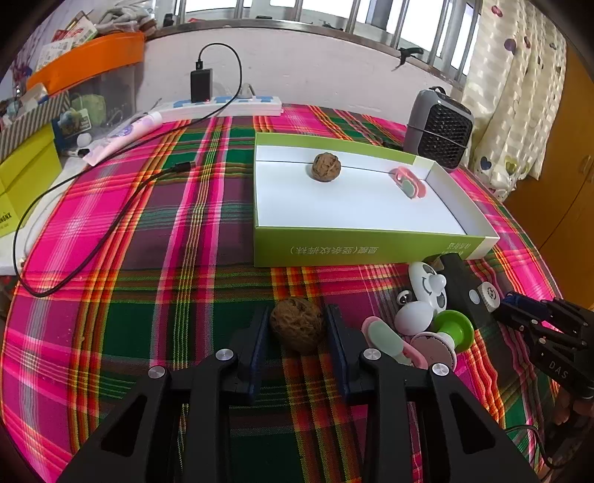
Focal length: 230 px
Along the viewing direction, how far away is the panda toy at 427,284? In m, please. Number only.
0.133
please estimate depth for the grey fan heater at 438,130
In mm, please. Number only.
264
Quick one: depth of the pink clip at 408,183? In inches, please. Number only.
9.2
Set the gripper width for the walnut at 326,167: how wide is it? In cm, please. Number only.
2.8
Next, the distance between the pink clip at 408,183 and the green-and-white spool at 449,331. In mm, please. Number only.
182
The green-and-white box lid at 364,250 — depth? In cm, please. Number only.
14.6
